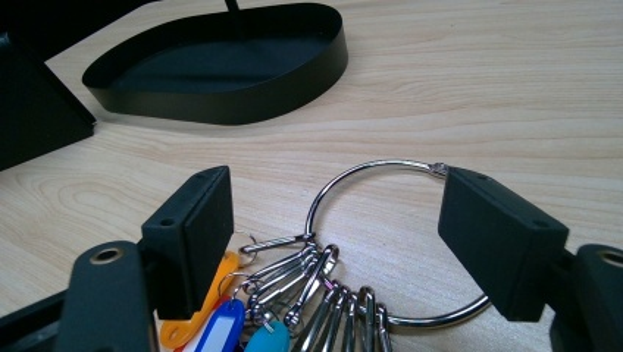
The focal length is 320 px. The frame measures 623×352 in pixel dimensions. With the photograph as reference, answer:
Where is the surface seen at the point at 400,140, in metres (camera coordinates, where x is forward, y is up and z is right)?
(0.189, 0.021, 0.053)

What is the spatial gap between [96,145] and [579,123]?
347mm

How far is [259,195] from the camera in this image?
18.6cm

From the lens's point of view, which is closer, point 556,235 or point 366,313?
point 556,235

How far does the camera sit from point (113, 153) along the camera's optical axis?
0.26 metres

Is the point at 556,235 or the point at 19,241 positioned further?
the point at 19,241

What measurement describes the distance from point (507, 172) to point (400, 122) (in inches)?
2.68

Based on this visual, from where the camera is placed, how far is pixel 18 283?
0.18 m

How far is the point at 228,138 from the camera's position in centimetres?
23.5

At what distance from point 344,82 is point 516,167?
139 millimetres

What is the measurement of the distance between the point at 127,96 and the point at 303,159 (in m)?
0.19

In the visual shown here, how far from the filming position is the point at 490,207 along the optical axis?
0.08 meters

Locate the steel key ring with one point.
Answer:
(382, 167)

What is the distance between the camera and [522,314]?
7.1cm

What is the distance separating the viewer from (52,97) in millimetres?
269

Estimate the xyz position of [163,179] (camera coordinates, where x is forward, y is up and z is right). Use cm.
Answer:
(21.9, -0.3, -10.1)

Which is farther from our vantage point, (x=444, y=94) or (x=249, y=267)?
(x=444, y=94)

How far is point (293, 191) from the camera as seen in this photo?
181 millimetres
